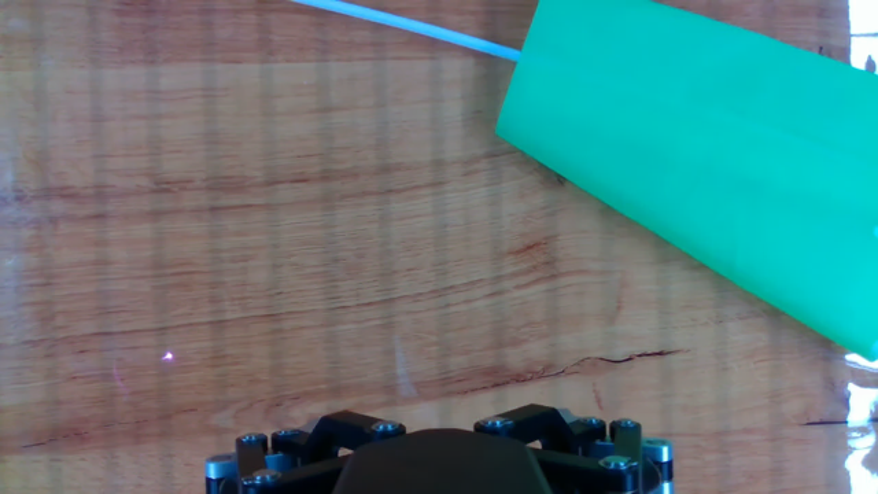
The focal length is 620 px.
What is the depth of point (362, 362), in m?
0.45
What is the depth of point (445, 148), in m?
0.45
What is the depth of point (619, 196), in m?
0.43
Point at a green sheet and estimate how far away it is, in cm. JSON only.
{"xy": [700, 121], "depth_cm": 42.0}
